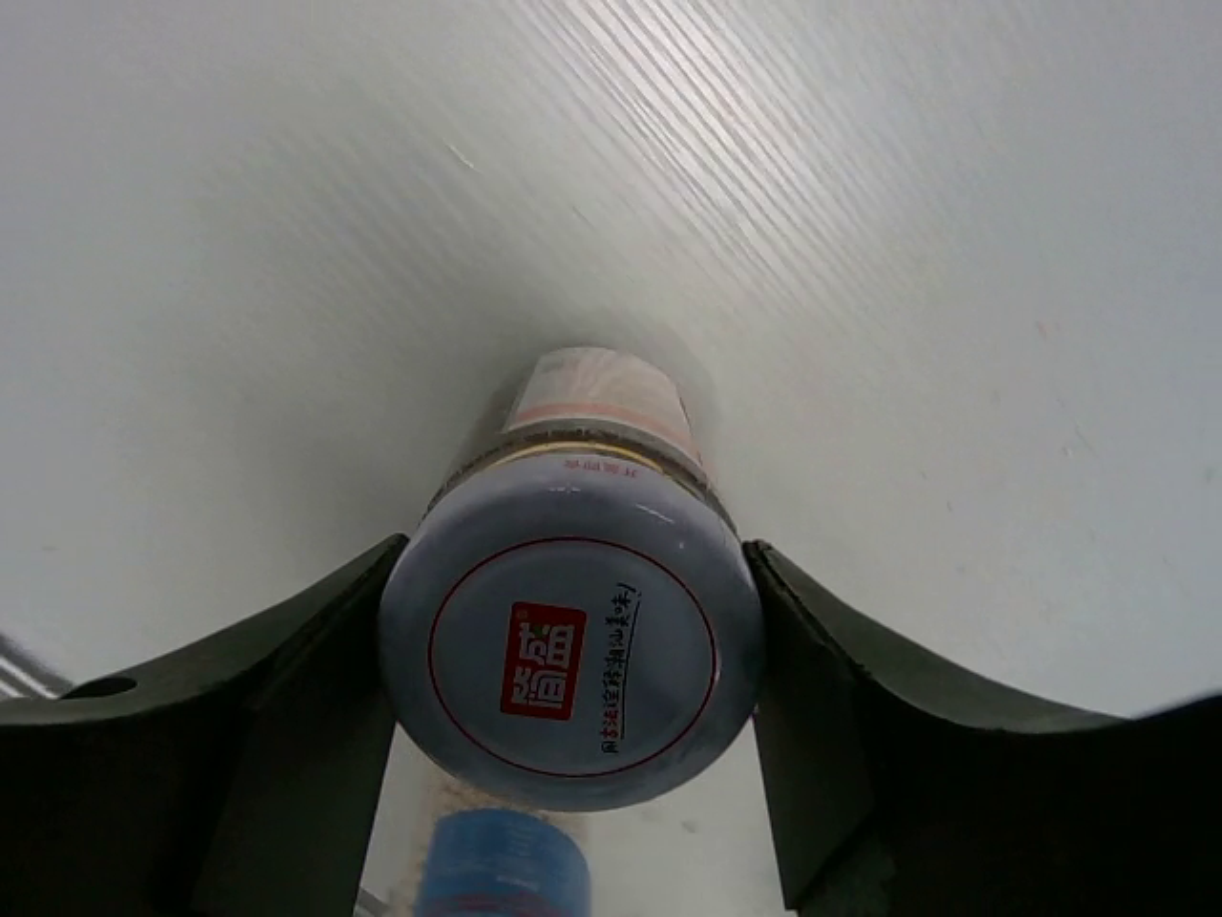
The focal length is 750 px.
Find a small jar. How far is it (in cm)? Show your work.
Pixel: (569, 625)
Edges: (383, 664), (729, 523)
Size in the image = sqrt((729 - 383)^2 + (664 - 523)^2) = 374 px
Actual size: about 5.6 cm
Depth = focal length * actual size / size in the image = 750 * 5.6 / 374 = 11.2 cm
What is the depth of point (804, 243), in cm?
20.2
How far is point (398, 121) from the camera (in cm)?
18.9
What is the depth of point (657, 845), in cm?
27.2
